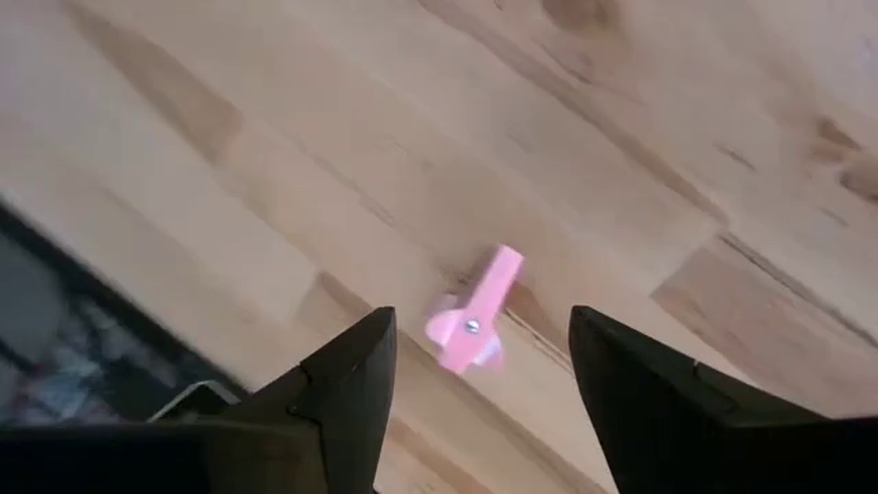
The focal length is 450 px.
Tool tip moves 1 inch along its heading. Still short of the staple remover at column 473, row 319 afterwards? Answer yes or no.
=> yes
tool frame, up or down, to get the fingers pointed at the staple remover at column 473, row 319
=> down
